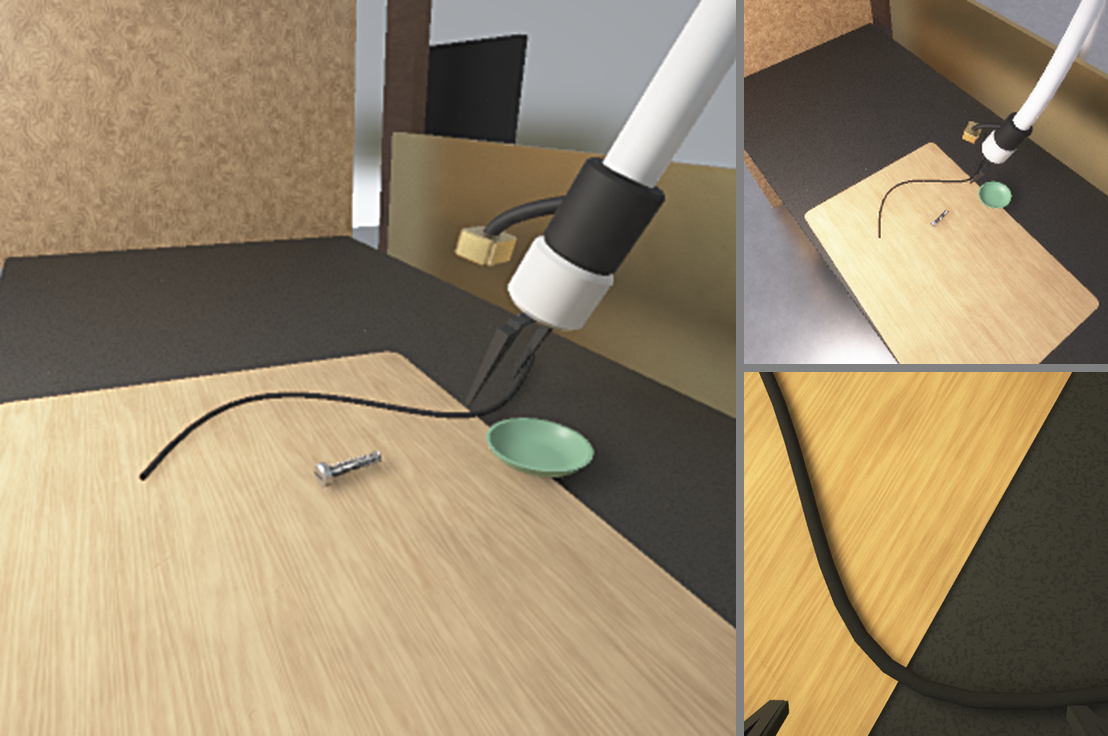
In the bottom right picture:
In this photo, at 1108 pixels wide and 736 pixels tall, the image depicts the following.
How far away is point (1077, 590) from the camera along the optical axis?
144 mm

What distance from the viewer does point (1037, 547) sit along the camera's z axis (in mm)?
148

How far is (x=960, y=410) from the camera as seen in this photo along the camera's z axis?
160 mm

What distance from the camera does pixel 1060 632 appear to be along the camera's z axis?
0.142 m

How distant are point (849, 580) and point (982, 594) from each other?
0.182ft

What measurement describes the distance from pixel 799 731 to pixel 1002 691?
8.1 cm

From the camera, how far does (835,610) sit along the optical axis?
0.147 m

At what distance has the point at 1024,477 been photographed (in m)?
0.154

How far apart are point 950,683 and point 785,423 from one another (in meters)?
0.131

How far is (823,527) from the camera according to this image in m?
0.154

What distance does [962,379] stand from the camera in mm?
163

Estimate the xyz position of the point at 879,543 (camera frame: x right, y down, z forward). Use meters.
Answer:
(-0.020, -0.005, 0.151)

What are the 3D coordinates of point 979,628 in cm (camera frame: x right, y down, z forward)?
(2.1, 3.0, 14.4)

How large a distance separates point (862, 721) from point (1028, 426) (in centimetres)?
14.1

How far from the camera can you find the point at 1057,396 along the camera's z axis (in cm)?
15.9

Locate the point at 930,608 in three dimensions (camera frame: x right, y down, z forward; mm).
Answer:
(2, 22, 145)
